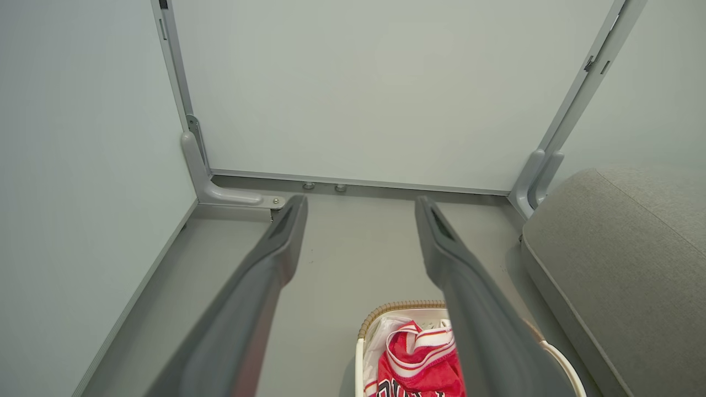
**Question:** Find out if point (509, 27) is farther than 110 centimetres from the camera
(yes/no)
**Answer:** no

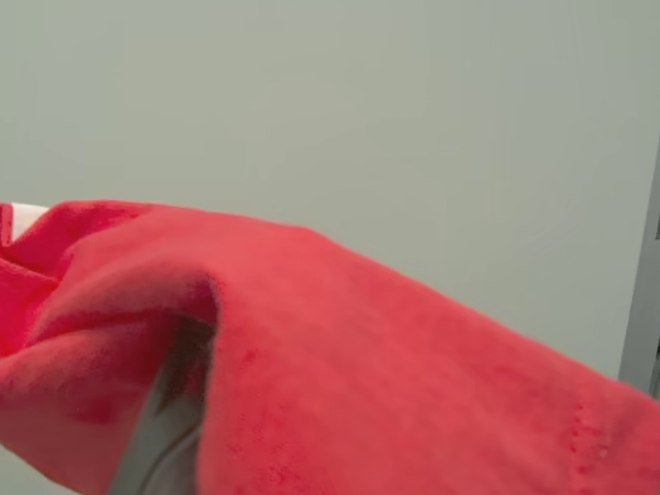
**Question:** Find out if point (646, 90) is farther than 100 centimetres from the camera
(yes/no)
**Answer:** no

